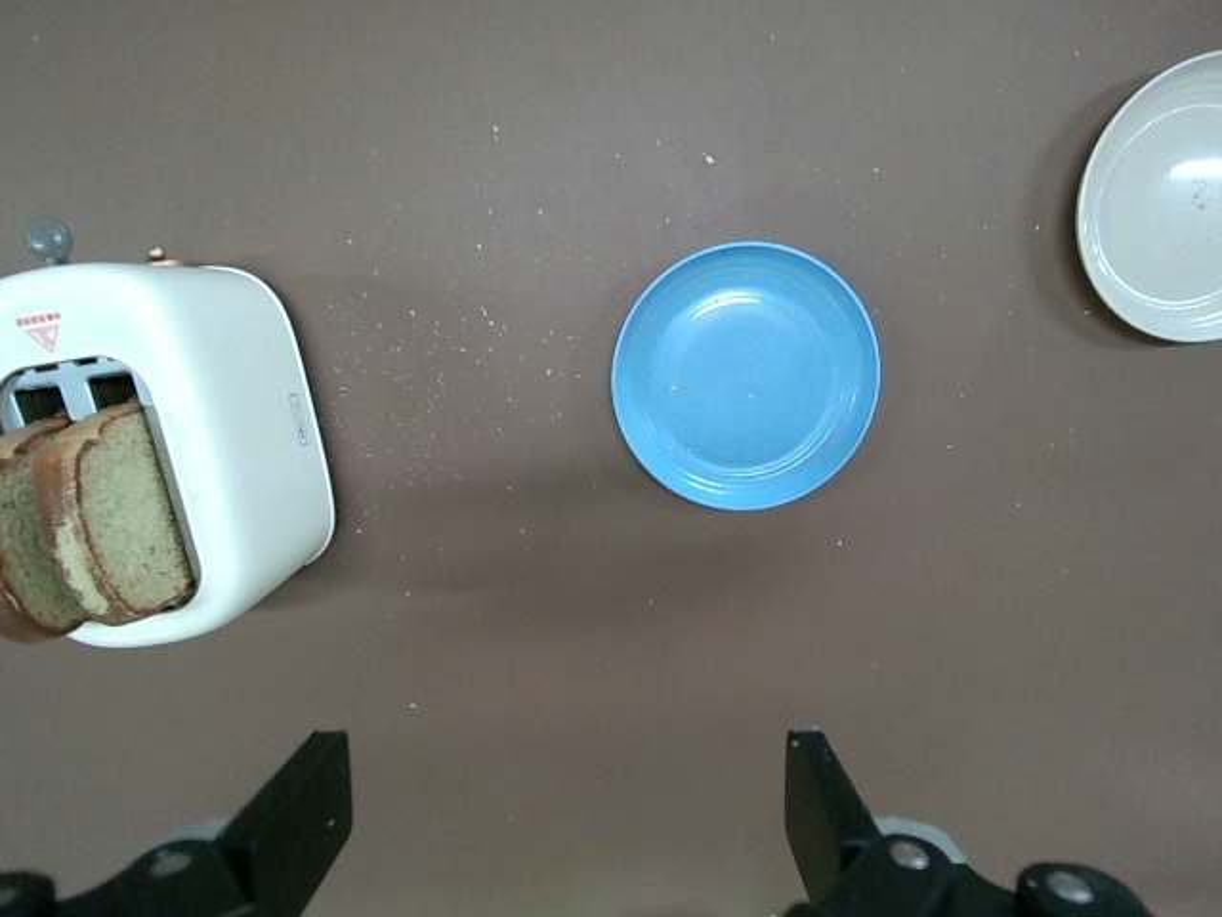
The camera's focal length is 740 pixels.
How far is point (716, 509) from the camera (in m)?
0.591
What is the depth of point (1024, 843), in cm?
66.0
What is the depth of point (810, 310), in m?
0.547
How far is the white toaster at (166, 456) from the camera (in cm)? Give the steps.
True span ~ 21.2 cm
Edge pixels: (117, 264), (211, 628)
Apparent span = sqrt((211 - 117)**2 + (628 - 264)**2) = 376 px
Depth = focal length * true span / apparent span = 740 * 21.2 / 376 = 41.7 cm
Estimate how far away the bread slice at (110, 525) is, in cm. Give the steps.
True span ~ 10.3 cm
Edge pixels: (79, 422), (139, 617)
Apparent span = sqrt((139 - 79)**2 + (617 - 422)**2) = 204 px
Depth = focal length * true span / apparent span = 740 * 10.3 / 204 = 37.4 cm
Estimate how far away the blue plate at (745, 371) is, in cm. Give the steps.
True span ~ 19.8 cm
Edge pixels: (611, 376), (879, 376)
Apparent span = 879 - 611 = 268 px
Depth = focal length * true span / apparent span = 740 * 19.8 / 268 = 54.7 cm
